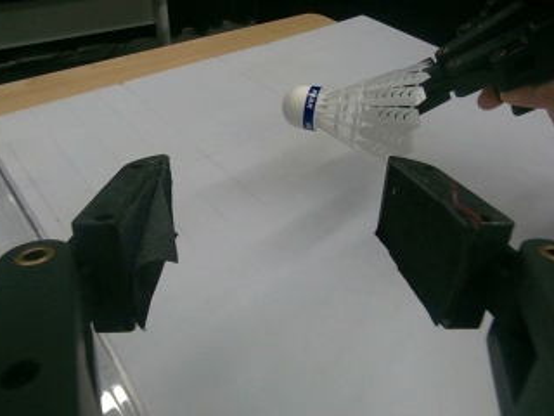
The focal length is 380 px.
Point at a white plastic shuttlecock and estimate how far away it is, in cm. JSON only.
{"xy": [366, 113], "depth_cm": 19.9}
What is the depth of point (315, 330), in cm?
20.6
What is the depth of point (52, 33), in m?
1.42
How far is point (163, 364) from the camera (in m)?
0.18
